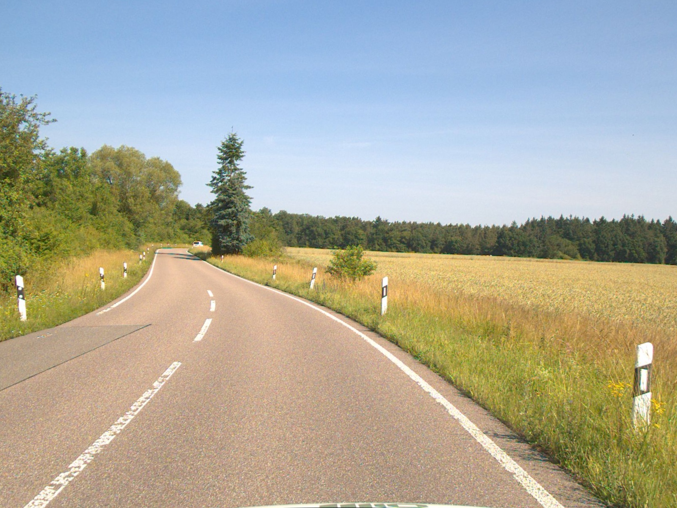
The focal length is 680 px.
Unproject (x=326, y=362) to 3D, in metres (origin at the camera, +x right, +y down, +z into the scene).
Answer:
(-0.17, 1.44, 9.55)

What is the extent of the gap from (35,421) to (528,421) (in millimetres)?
4483

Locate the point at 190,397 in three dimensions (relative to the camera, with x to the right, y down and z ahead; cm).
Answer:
(-160, 147, 738)

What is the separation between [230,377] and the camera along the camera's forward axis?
27.6 ft

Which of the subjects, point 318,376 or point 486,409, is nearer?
point 486,409

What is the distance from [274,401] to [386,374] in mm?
1959

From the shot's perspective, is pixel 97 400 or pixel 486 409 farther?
pixel 97 400

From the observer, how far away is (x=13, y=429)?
19.9 ft

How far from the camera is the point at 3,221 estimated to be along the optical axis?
19971mm

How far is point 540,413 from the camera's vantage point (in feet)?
18.9

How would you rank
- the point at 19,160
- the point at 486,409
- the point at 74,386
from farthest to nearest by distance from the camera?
the point at 19,160 > the point at 74,386 > the point at 486,409

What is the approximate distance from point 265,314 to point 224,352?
6.19 meters

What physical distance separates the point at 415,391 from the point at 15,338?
8.40 metres

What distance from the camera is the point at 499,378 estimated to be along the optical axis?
804cm

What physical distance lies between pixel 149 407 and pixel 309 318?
8.95 metres

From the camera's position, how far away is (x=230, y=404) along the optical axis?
6.94 meters

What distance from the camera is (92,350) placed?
1095cm

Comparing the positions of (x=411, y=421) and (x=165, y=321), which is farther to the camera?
(x=165, y=321)

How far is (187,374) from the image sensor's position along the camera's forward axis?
8676mm

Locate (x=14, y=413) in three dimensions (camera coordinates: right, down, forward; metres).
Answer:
(-3.14, 1.48, 6.62)

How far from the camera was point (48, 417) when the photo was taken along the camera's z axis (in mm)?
6558

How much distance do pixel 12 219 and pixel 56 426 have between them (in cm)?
1646

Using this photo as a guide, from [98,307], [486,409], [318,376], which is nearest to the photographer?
[486,409]
